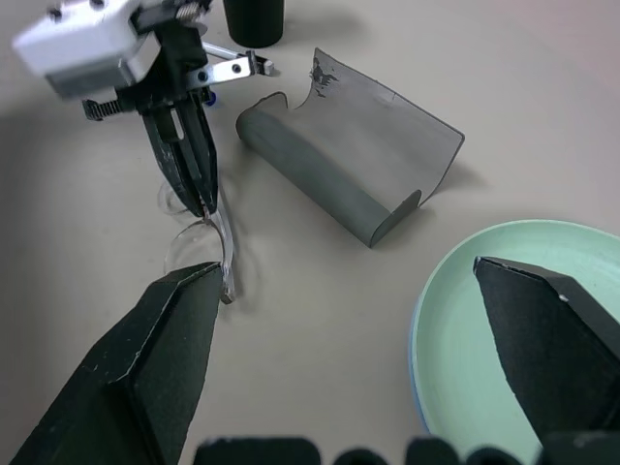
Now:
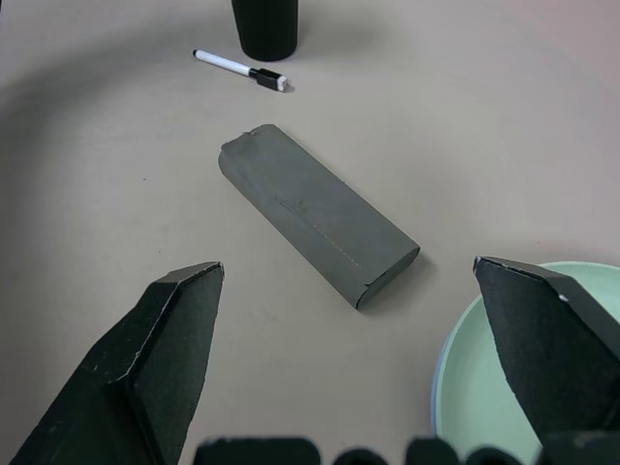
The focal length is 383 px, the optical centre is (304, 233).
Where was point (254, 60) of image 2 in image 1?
[242, 47]
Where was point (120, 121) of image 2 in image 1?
hidden
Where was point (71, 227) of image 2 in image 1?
[60, 219]
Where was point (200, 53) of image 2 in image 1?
hidden
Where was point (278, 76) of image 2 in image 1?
[264, 60]
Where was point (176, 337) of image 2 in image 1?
on the gripper
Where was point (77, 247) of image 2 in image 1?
[68, 239]
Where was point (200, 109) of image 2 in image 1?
hidden
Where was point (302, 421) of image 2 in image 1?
[300, 403]
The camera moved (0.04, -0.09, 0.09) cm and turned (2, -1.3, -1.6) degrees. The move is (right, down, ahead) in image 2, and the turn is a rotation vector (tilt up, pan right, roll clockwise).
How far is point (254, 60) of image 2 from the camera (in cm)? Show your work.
Match in image 1: (242, 47)
Lens distortion: small
Corrected for the turn = (242, 47) rotated by (-2, 1.3, 1.6) degrees = (257, 62)
Parallax in x = 257 − 254 = 3 px, too small to triangulate
Depth ≈ 37.4 cm
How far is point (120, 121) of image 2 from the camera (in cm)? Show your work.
Match in image 1: hidden, so can't triangulate
Depth ≈ 32.2 cm
